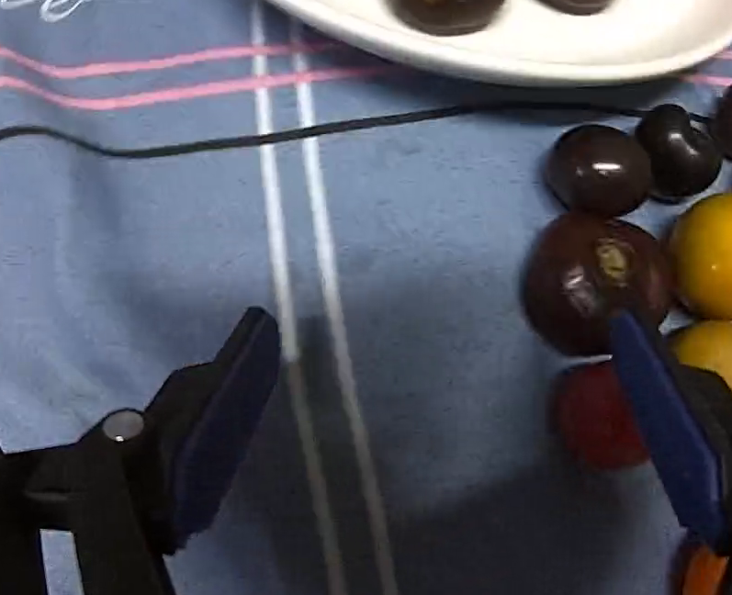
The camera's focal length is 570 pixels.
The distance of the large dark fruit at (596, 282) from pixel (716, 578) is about 3.6 in.
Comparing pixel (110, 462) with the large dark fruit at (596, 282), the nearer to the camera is pixel (110, 462).
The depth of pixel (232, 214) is 6.3 in.
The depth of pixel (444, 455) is 5.7 in.
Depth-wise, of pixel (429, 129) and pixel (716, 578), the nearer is pixel (716, 578).
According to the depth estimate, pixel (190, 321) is 5.9 in from the camera.
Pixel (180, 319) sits 5.9 in from the camera.
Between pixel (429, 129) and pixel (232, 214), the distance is 2.6 in.
